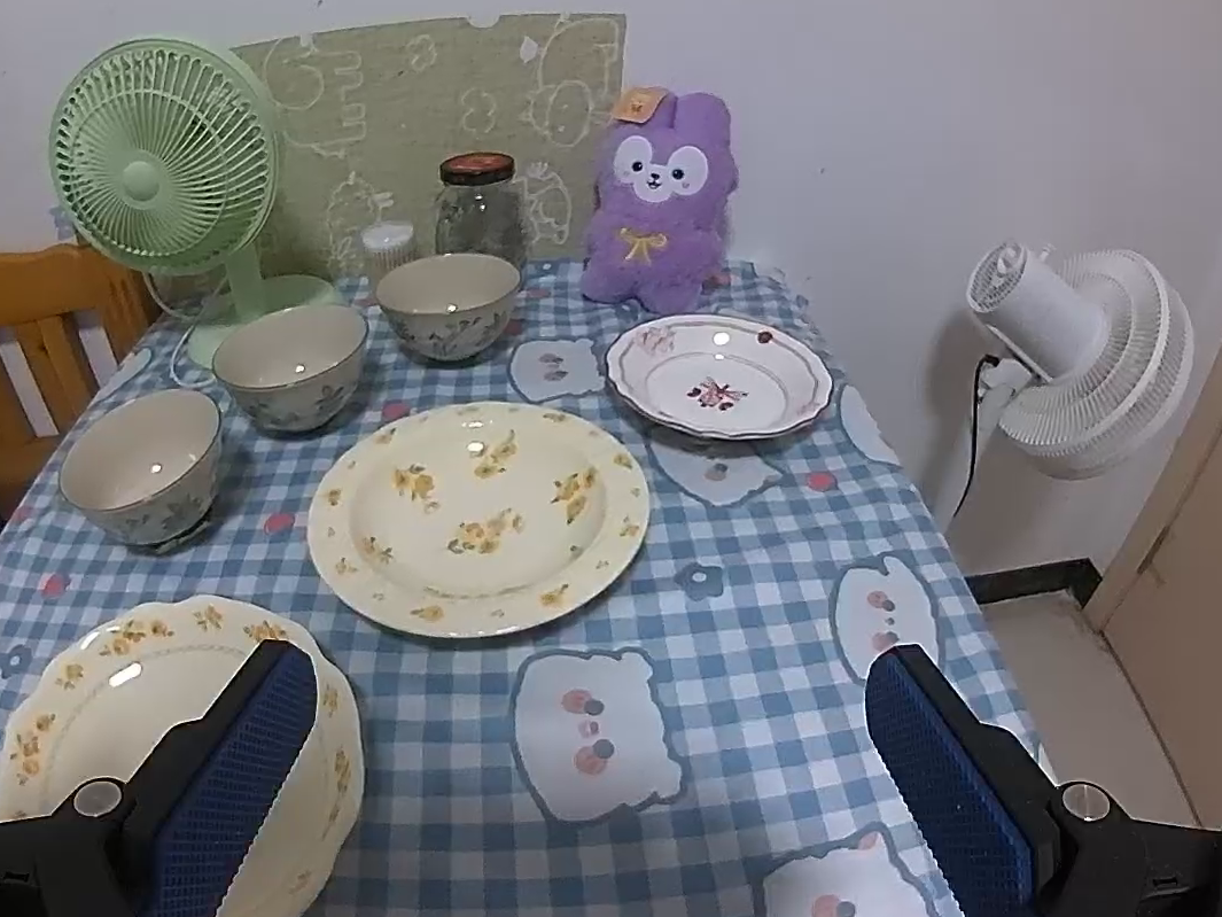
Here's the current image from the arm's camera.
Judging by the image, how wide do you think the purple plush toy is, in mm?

125 millimeters

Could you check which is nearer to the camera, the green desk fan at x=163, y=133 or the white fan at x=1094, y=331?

The green desk fan

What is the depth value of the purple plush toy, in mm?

618 millimeters

